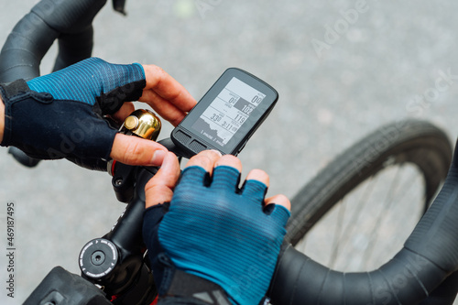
- camera to the front wheel distance pls
No need to be exact. Reply in plain English.
- 1.5 metres from the camera.
- what depth is the bicycle tire at
No need to be exact. Reply in plain English.
- I'd say 1.2 metres.
- Tell me how far into the scene the wheel rim sits, measured from the camera. No need to be exact. Reply in plain English.
- That's 1.5 metres.
- Camera-to-surface at [202, 242] range? No need to be exact. Reply in plain English.
- Somewhere near 0.8 metres.
